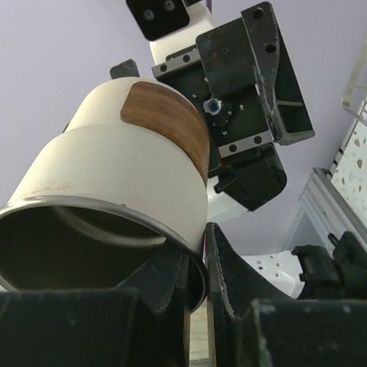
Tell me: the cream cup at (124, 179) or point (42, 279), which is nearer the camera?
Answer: cream cup at (124, 179)
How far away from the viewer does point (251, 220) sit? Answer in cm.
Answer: 89.6
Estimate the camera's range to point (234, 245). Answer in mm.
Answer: 937
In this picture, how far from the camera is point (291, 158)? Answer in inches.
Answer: 31.5
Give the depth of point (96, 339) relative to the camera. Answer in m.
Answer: 0.031
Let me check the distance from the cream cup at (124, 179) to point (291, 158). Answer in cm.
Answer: 74.2
